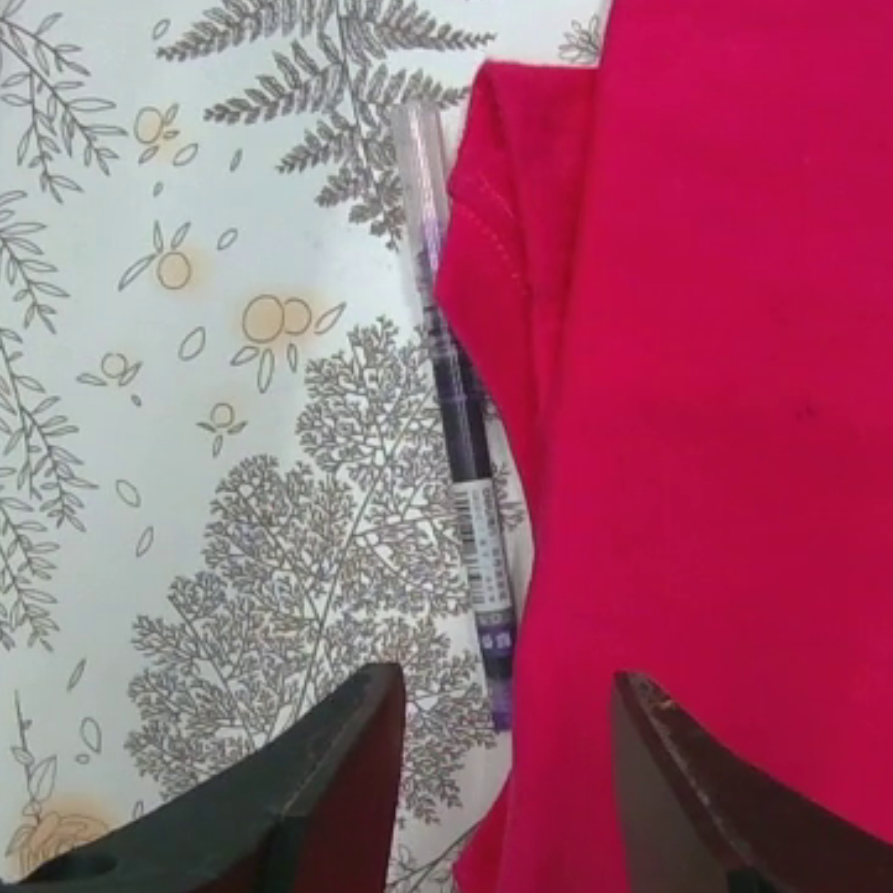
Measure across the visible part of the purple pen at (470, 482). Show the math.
True span ≈ 14.3 cm
Endpoints: (412, 106), (509, 729)
Span in the image = √((509 - 412)² + (729 - 106)²) = 631 px
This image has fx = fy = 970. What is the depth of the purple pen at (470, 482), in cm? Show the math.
Depth = focal length × true span / span in the image = 970 × 14.3 / 631 = 22.0 cm
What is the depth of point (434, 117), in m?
0.218
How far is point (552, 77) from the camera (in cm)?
21.3
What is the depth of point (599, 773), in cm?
21.3
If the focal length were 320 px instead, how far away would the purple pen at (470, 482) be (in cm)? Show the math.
Depth = focal length × true span / span in the image = 320 × 14.3 / 631 = 7.3 cm
